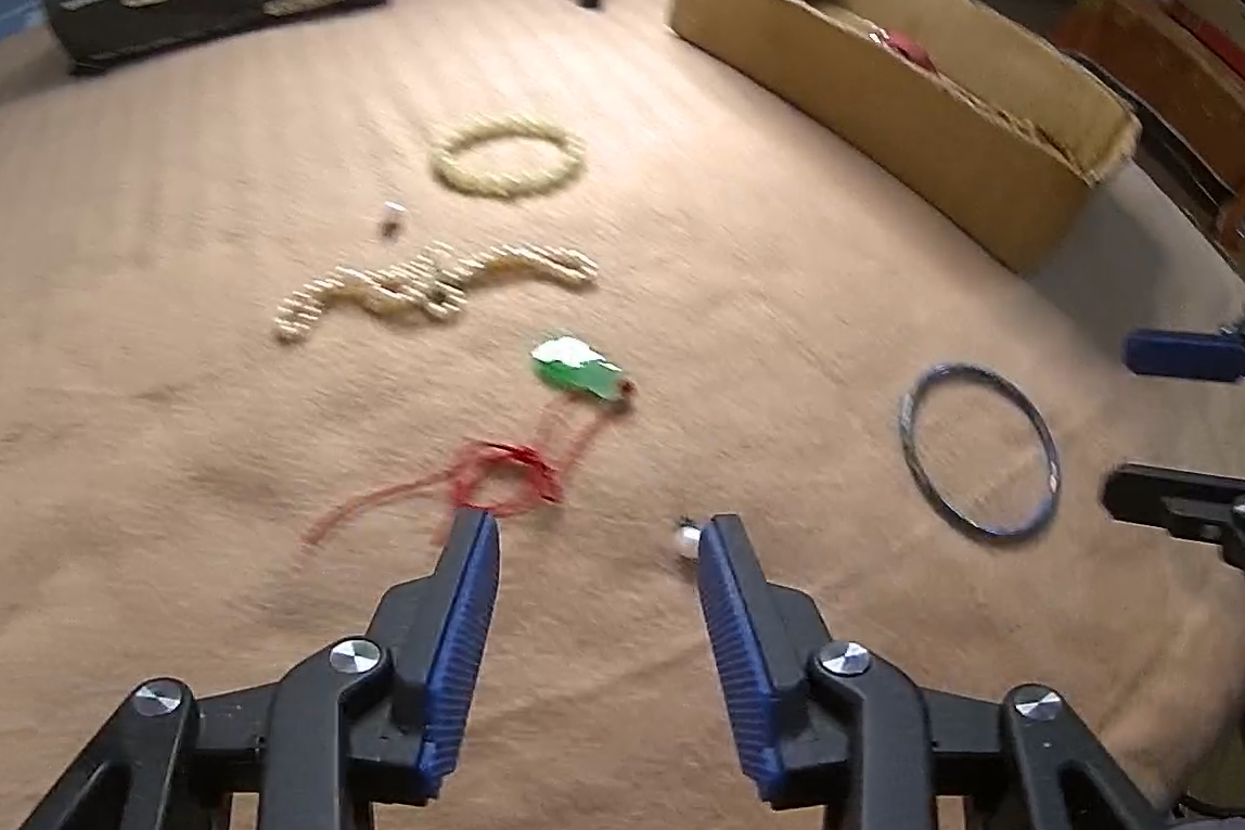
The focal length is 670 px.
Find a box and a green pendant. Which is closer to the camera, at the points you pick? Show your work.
Box: pixel (1008, 139), depth ≈ 23.2 cm
Green pendant: pixel (567, 365), depth ≈ 20.8 cm
Depths: 20.8 < 23.2
Answer: green pendant
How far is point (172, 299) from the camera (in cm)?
21.1
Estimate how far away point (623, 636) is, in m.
0.163
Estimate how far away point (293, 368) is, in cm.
20.0
